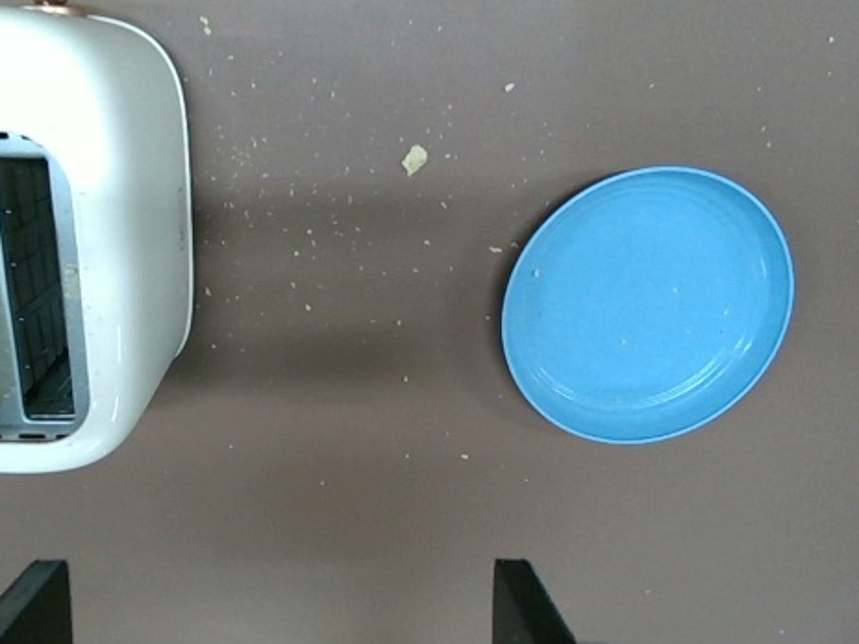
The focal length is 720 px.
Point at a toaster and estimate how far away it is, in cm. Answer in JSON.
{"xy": [50, 102], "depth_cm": 30.2}
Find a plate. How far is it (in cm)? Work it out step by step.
Pixel: (647, 313)
Endpoints: (540, 412), (755, 198)
Size in the image = sqrt((755 - 540)^2 + (412 - 198)^2) = 303 px
Real size: about 19.8 cm
Distance = focal length * real size / size in the image = 720 * 19.8 / 303 = 47.0 cm
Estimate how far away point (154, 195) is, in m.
0.370
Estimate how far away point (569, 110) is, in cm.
46.3
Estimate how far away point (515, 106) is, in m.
0.461
